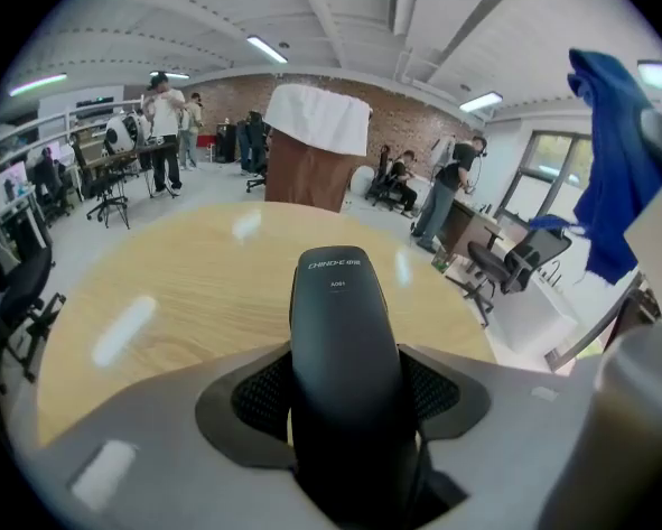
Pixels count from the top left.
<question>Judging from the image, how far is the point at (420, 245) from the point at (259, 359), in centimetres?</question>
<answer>246.4</answer>
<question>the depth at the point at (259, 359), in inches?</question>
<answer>3.3</answer>
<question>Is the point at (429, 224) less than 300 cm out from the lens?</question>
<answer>yes</answer>
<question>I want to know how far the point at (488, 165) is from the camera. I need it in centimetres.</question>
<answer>216.6</answer>
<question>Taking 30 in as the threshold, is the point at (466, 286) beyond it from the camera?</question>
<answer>yes</answer>
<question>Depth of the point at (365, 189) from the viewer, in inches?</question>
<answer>124.8</answer>
